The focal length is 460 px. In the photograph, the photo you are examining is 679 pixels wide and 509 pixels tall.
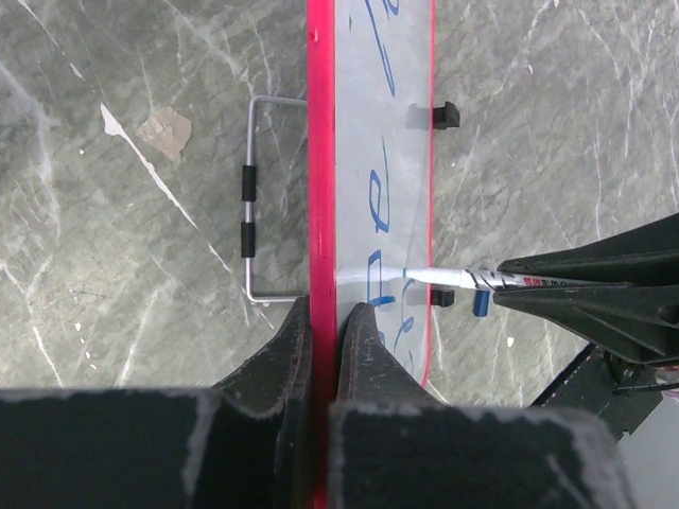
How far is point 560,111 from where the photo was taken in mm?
447

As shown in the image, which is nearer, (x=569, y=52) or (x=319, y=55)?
(x=319, y=55)

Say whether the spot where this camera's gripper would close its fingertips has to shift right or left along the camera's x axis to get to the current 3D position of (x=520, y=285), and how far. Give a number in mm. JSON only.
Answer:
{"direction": "right", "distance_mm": 92}

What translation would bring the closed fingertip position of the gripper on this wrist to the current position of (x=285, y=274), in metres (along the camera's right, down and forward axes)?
(-0.040, -0.003, 0.207)

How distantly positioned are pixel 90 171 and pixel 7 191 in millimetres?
48

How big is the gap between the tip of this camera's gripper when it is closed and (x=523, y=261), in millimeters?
123

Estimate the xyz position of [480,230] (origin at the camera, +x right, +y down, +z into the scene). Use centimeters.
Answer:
(13.1, -2.2, 42.1)

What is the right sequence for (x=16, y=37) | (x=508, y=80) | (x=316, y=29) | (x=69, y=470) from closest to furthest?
(x=69, y=470) → (x=316, y=29) → (x=16, y=37) → (x=508, y=80)

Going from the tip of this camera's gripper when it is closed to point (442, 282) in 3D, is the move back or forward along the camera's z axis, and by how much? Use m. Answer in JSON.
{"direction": "forward", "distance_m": 0.091}

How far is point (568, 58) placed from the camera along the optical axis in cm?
44.6

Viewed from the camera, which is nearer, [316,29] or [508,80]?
[316,29]

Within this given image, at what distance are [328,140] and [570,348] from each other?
17.93 inches

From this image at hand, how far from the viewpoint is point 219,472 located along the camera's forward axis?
0.037 metres

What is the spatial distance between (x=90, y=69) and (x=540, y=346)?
45.1 cm

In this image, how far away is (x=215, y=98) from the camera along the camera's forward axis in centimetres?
33.0

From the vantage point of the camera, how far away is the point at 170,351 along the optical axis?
33.1cm

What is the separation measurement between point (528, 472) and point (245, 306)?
0.329 meters

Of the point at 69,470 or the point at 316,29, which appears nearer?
the point at 69,470

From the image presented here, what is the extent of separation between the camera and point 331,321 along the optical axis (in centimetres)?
11.2

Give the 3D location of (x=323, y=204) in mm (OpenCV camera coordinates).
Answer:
(-4, -12, 112)

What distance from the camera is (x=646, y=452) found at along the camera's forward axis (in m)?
0.523

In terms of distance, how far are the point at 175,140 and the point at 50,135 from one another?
7.5 centimetres

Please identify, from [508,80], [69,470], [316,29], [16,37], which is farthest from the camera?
[508,80]

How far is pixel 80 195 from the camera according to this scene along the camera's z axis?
30.4 cm

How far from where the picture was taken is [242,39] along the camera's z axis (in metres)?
0.334

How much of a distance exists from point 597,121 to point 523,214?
0.138m

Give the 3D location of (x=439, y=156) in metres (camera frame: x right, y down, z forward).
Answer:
(0.089, -0.086, 0.400)
